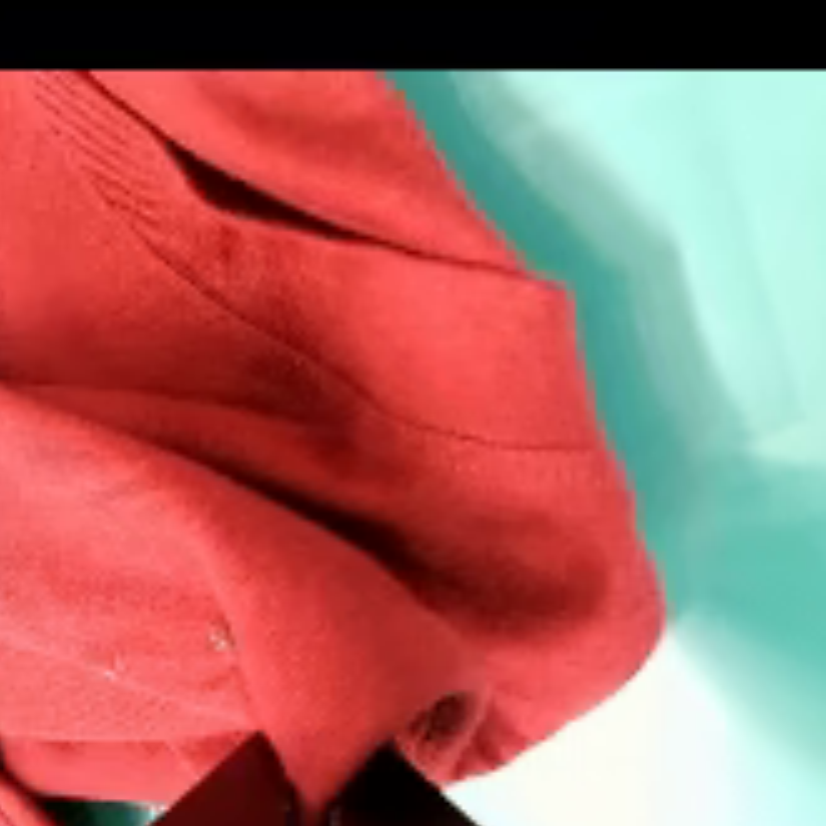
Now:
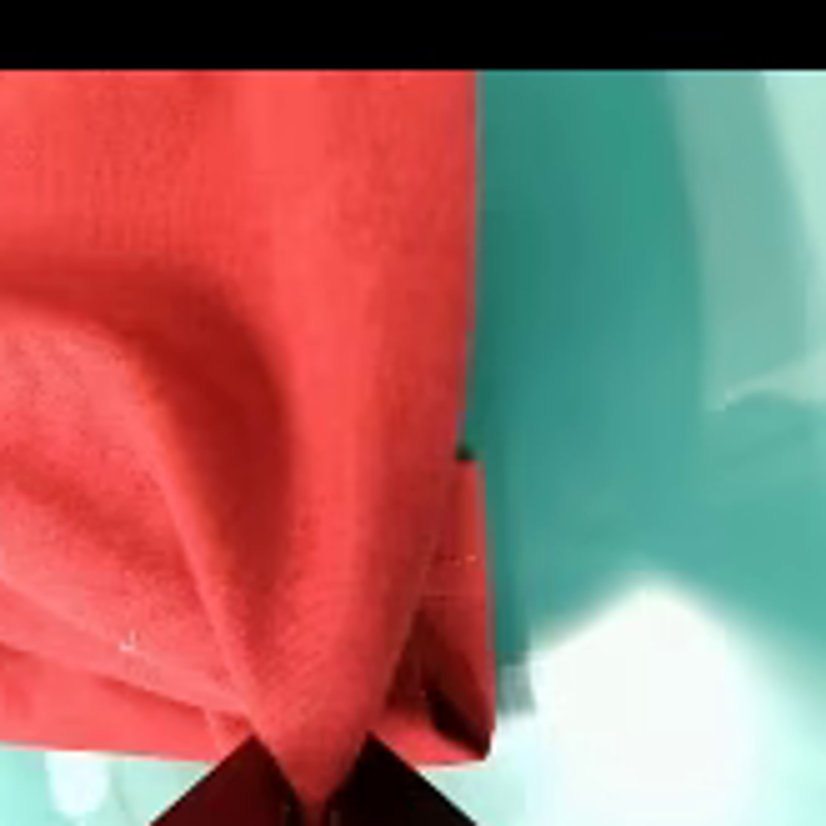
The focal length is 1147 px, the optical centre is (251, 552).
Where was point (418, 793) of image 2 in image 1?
on the gripper
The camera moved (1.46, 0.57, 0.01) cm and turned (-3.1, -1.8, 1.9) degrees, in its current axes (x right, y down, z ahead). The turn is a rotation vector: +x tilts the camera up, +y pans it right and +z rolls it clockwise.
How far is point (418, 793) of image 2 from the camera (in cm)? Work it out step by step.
Match in image 1: it moves with the camera, so can't triangulate
Depth ~ 12.9 cm
